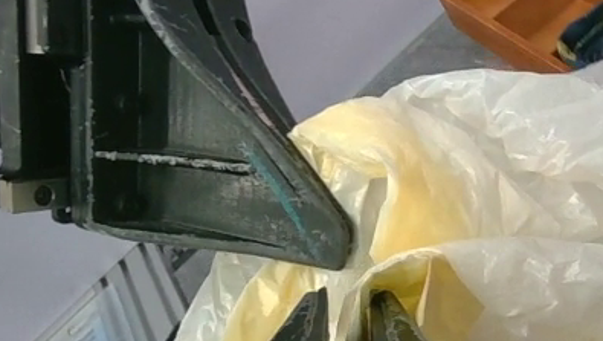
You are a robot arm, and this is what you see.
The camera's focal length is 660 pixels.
* **nearer the camera, the spot at column 258, row 268 or the spot at column 95, row 340:** spot at column 258, row 268
* **nearer the camera, the spot at column 17, row 272 or the spot at column 229, row 155:** spot at column 229, row 155
* **nearer the camera, the spot at column 454, row 158 or the spot at column 525, row 289:** spot at column 525, row 289
* **Euclidean distance the spot at column 415, row 120 to the spot at column 229, row 155 (mm):** 52
* **distance camera to the spot at column 415, row 120 (mm):** 174
* **dist the spot at column 525, row 289 to the spot at column 95, row 340 (mm):** 640
* **line length the spot at column 258, row 268 to the spot at column 17, row 272 (mm):** 617
